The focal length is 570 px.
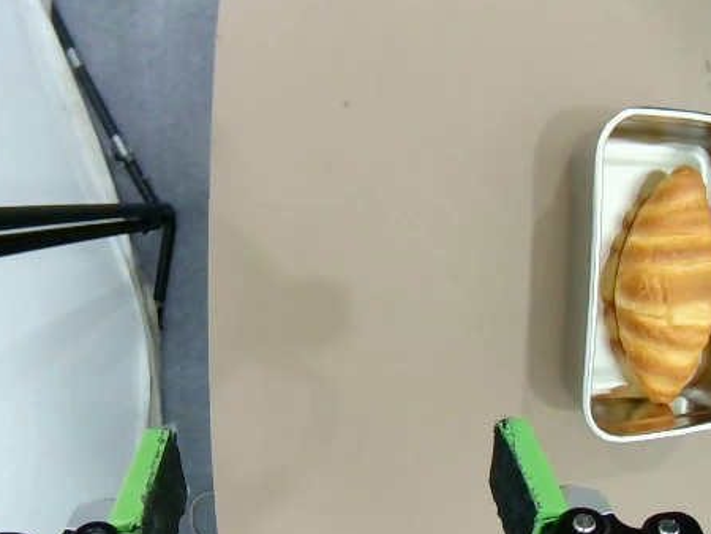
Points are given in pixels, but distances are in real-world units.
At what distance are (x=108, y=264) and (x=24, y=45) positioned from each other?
1.634 ft

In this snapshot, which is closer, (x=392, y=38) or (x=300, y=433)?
(x=392, y=38)

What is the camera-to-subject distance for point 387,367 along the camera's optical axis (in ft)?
1.12

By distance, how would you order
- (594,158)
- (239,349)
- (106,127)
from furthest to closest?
(106,127) > (239,349) > (594,158)

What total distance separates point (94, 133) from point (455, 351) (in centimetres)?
102.8

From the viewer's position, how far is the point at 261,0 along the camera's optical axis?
0.31m

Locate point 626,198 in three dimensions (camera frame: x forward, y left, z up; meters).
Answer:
(0.330, -0.169, 0.044)

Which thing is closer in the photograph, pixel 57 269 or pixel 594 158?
pixel 594 158

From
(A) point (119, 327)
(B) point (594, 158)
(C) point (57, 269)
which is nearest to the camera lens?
(B) point (594, 158)

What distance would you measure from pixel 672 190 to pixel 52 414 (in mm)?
849

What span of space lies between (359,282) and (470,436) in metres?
0.12

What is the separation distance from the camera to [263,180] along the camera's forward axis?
325mm

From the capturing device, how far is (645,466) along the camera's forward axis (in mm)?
356

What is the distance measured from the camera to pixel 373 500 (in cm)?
35.3

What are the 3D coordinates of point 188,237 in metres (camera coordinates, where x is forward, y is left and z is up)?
(1.150, 0.344, 0.062)

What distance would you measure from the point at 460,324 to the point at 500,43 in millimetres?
171

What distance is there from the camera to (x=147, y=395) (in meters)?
1.09

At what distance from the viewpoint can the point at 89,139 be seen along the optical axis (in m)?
1.09

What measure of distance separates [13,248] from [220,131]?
310mm

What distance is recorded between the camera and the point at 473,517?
1.168ft

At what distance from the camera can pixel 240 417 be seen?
1.126ft

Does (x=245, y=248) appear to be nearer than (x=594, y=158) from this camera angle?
No

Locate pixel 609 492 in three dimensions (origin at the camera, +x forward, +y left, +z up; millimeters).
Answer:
(357, -180, -158)
